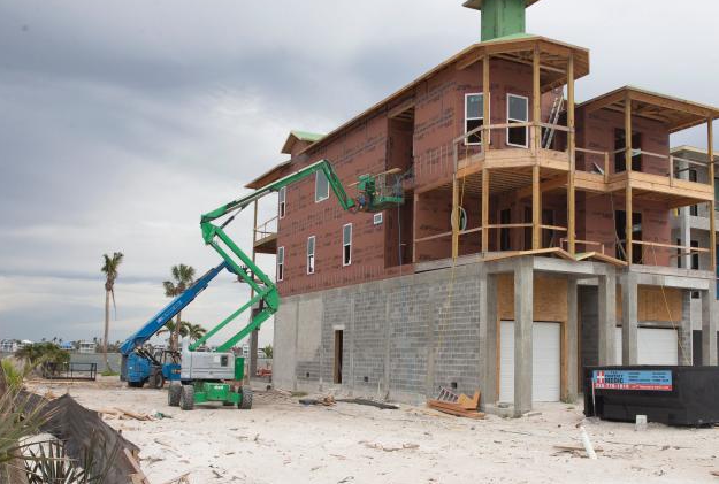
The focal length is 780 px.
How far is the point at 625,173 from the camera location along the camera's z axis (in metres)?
26.7

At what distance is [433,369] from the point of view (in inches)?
1014

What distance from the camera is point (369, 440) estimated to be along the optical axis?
16.8 metres

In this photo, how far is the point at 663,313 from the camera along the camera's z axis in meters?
29.4

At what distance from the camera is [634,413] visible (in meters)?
19.5

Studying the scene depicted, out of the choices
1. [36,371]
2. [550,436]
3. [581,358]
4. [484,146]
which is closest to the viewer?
[550,436]

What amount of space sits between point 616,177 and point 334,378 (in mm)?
14108

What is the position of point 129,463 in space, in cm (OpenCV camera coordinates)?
(-249, 241, 860)

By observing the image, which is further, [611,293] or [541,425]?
[611,293]

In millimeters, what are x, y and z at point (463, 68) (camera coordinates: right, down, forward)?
(3454, -5778, 25953)

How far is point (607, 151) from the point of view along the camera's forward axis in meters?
29.1

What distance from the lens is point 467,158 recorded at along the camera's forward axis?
25.3 m

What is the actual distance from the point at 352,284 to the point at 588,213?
386 inches

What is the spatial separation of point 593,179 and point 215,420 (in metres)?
15.1

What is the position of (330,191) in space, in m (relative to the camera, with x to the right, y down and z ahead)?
(-1.28, -2.29, 35.52)

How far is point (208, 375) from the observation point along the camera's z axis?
24739 mm

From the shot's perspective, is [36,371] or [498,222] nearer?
[498,222]

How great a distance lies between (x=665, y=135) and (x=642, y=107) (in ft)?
8.26

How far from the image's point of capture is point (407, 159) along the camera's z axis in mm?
31247

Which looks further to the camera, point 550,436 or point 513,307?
point 513,307

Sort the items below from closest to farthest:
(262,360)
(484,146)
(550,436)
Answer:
1. (550,436)
2. (484,146)
3. (262,360)

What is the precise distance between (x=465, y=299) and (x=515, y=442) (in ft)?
25.7

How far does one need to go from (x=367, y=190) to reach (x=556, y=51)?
8697 mm
